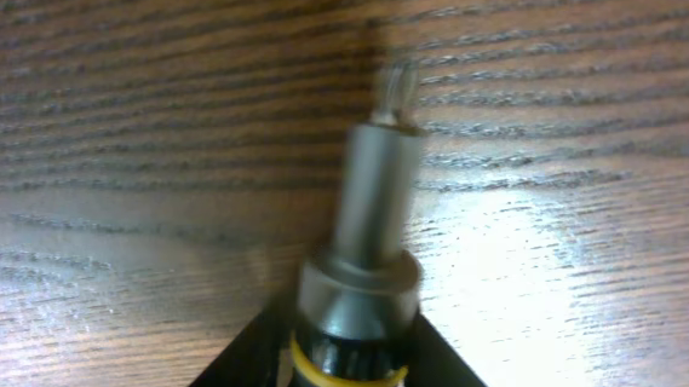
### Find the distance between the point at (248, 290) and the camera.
approximately 3.6 inches

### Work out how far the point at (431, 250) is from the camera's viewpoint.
approximately 3.5 inches

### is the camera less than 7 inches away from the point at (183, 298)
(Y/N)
Y

